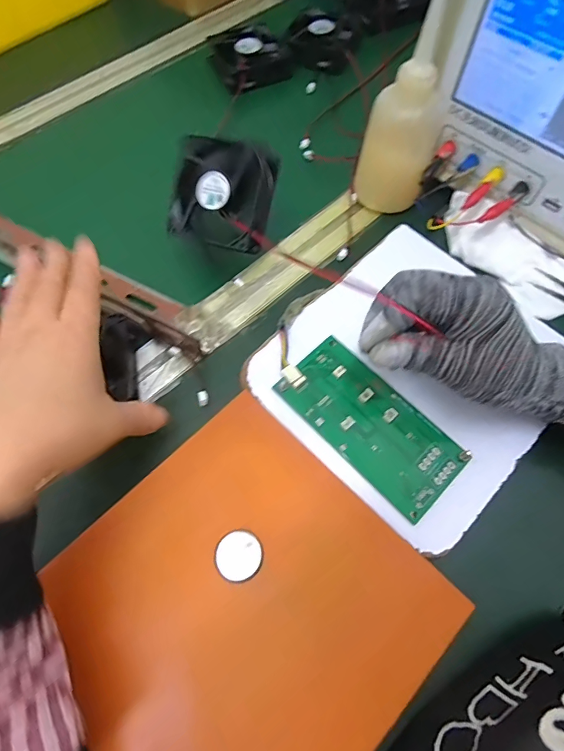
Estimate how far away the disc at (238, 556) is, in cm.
26.8
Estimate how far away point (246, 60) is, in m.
0.50
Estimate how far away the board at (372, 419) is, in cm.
30.9
